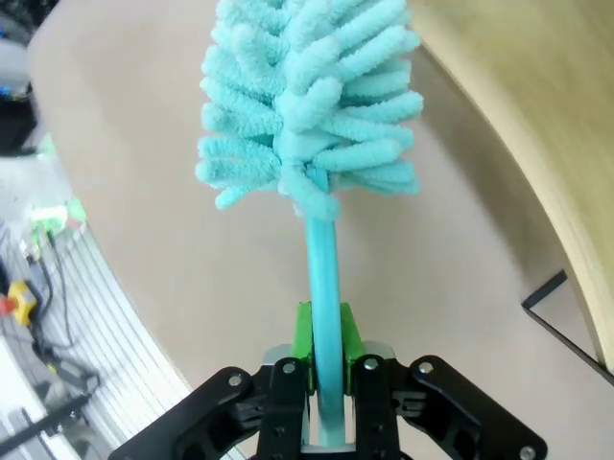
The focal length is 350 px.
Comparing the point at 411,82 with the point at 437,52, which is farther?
the point at 411,82

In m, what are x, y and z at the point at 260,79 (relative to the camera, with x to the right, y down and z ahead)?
(-0.016, -0.052, 0.105)

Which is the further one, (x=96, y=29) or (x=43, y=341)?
(x=43, y=341)

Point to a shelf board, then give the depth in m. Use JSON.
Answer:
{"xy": [518, 115], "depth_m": 0.131}

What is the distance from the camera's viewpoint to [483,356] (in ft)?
1.009

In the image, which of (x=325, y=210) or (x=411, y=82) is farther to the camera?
(x=411, y=82)

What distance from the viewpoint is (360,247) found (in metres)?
0.322

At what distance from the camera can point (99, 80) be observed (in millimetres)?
371

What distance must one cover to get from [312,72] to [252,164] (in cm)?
3.6

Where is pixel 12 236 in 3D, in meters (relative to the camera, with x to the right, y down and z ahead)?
(-0.716, -0.003, 0.622)

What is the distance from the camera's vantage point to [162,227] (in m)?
0.361

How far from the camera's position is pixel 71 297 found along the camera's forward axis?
1.945 ft

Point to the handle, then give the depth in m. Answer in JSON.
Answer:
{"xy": [322, 279], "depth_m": 0.110}

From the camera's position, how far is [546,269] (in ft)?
0.939

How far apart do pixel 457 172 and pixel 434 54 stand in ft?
0.591

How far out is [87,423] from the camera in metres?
0.625

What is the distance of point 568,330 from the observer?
28.5 cm

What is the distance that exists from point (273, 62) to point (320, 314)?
0.282ft

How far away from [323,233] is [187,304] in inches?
11.67
